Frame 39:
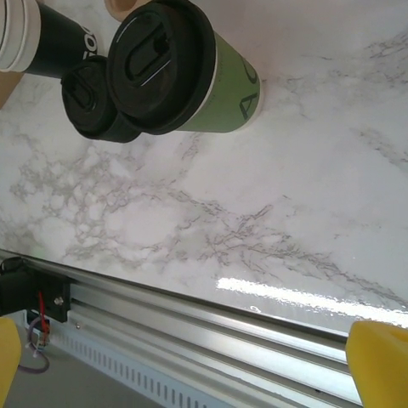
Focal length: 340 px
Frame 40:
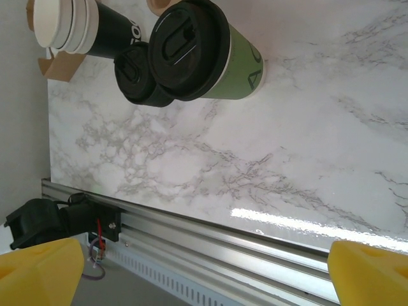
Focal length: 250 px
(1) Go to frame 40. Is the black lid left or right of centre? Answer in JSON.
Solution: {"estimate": "left"}
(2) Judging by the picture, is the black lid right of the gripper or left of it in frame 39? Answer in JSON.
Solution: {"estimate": "left"}
